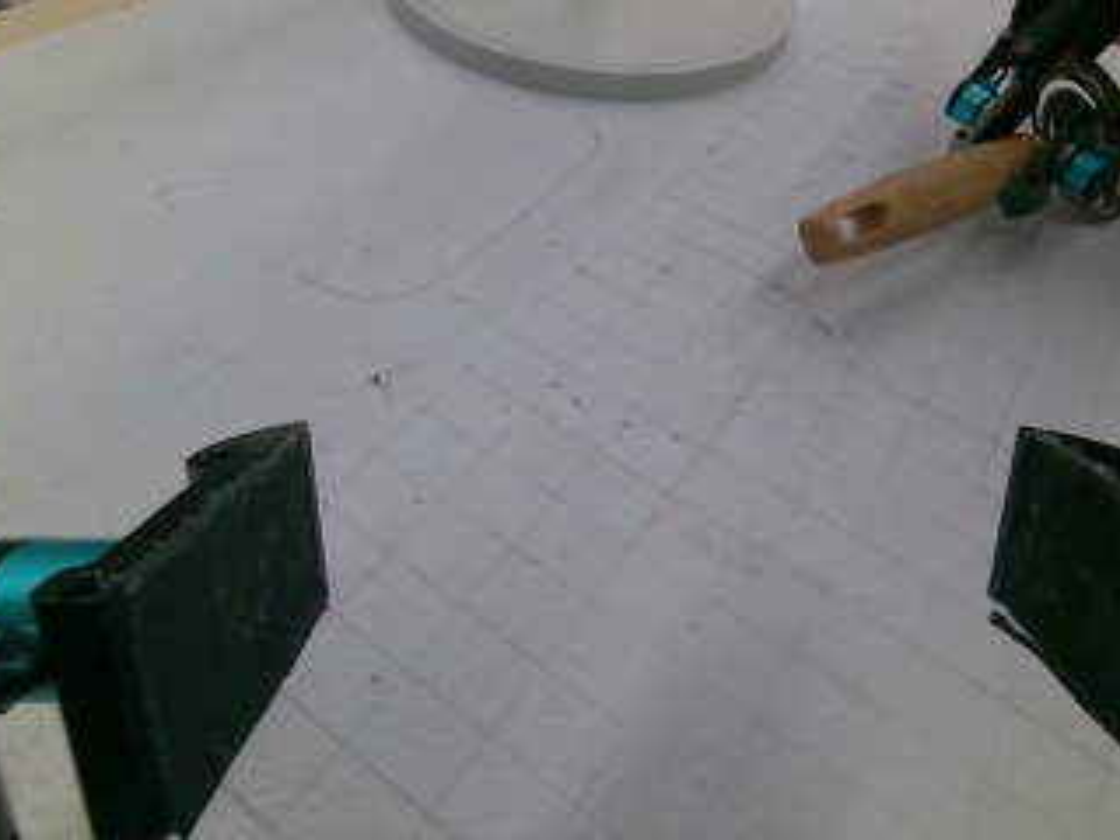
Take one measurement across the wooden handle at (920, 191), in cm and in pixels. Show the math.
True size ≈ 2.3 cm
Edge pixels: (911, 168), (936, 230)
Size in the image = sqrt((936 - 911)^2 + (230 - 168)^2) = 67 px
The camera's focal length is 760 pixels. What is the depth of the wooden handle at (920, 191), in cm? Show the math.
Distance from the camera = focal length * true size / size in the image = 760 * 2.3 / 67 = 26.1 cm
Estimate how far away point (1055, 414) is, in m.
0.240
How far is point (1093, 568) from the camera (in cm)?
8.1
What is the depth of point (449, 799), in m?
0.155
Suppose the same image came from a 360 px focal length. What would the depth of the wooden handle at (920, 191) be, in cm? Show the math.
Distance from the camera = focal length * true size / size in the image = 360 * 2.3 / 67 = 12.4 cm
